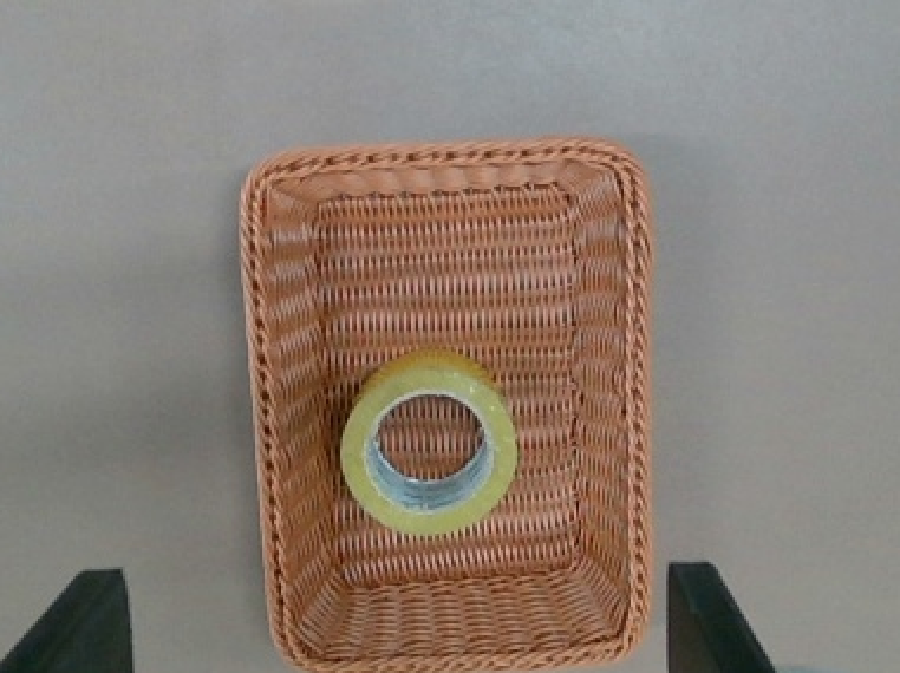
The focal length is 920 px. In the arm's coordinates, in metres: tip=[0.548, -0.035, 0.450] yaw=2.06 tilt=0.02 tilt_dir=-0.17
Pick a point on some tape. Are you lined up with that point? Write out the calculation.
Tape: at (424, 506)
Where the gripper would land: (445, 250)
Gap right in the image ~ -0.015 m
Gap up in the image ~ -0.163 m
Image right, in the arm's axes = (cos(yaw), sin(yaw)) = (cos(2.06), sin(2.06)) = (-0.470, 0.883)
Image up, in the arm's axes = (-sin(yaw), cos(yaw)) = (-0.883, -0.470)
Move = gap right * image right + gap up * image up = -0.015 * (-0.470, 0.883) + (-0.163) * (-0.883, -0.470) = (0.151, 0.063) m
Target = tip + move = (0.548, -0.035) + (0.151, 0.063) = (0.699, 0.028) m
Length of the move = sqrt(0.151**2 + 0.063**2) = 0.164 m
Lined up (within 0.02 m)? 0.164 >= 0.02, so no
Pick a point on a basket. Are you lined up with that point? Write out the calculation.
Basket: at (504, 256)
Where the gripper would land: (445, 250)
Gap right in the image ~ 0.038 m
Gap up in the image ~ -0.005 m
Image right, in the arm's axes = (cos(yaw), sin(yaw)) = (cos(2.06), sin(2.06)) = (-0.470, 0.883)
Image up, in the arm's axes = (-sin(yaw), cos(yaw)) = (-0.883, -0.470)
Move = gap right * image right + gap up * image up = 0.038 * (-0.470, 0.883) + (-0.005) * (-0.883, -0.470) = (-0.013, 0.036) m
Target = tip + move = (0.548, -0.035) + (-0.013, 0.036) = (0.535, 0.001) m
Length of the move = sqrt((-0.013)**2 + 0.036**2) = 0.038 m
Lined up (within 0.02 m)? 0.038 >= 0.02, so no
